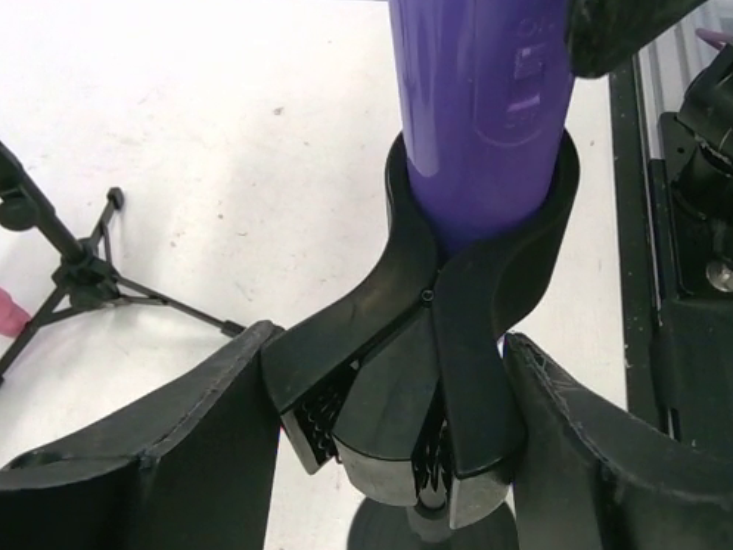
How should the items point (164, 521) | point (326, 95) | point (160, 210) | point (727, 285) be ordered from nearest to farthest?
1. point (164, 521)
2. point (727, 285)
3. point (160, 210)
4. point (326, 95)

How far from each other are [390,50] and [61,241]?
38.1 centimetres

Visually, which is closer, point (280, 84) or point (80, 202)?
point (80, 202)

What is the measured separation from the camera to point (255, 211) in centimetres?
56.3

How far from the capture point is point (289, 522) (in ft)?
1.387

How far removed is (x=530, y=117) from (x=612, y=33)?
42 mm

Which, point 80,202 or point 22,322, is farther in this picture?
point 80,202

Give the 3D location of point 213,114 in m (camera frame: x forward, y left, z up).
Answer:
(0.632, 0.148, 0.156)

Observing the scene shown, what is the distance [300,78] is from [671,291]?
40.7 centimetres

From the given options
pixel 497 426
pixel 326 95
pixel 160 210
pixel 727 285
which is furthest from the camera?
pixel 326 95

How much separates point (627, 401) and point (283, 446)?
246 millimetres

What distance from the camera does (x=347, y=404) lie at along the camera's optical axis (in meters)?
0.127

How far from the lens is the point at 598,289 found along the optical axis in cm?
49.3

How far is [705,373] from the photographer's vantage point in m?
0.445

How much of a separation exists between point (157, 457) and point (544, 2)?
3.27 inches

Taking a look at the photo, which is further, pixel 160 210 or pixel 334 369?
pixel 160 210

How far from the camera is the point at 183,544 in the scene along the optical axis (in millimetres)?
86

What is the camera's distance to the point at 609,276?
498mm

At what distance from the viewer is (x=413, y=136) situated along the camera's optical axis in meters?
0.126

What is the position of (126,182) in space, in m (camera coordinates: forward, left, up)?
(0.595, 0.216, 0.084)

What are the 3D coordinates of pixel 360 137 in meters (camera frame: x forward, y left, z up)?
(0.600, 0.004, 0.129)

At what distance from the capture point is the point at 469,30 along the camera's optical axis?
9.8 centimetres

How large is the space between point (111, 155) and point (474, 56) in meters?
0.576
